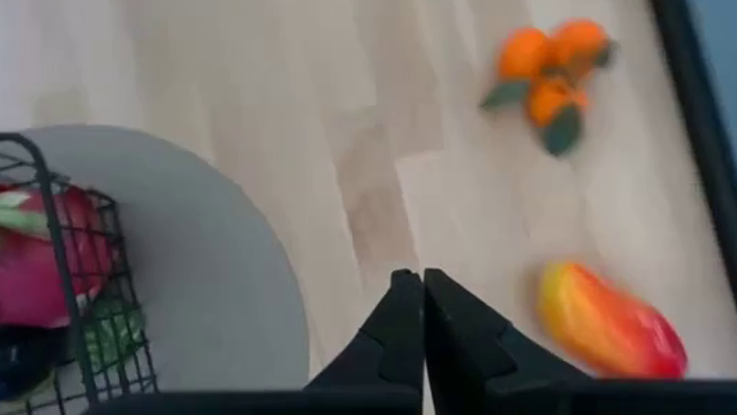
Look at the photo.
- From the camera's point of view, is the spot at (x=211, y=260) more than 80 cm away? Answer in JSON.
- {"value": false}
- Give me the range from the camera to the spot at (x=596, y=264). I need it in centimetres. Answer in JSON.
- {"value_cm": 35.9}
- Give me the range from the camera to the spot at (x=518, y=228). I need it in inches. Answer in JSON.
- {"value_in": 14.3}
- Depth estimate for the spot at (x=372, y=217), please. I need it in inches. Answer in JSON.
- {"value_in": 14.3}
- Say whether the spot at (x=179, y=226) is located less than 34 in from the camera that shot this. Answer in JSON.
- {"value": true}
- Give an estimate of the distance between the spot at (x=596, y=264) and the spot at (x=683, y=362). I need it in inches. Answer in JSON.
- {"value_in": 3.5}
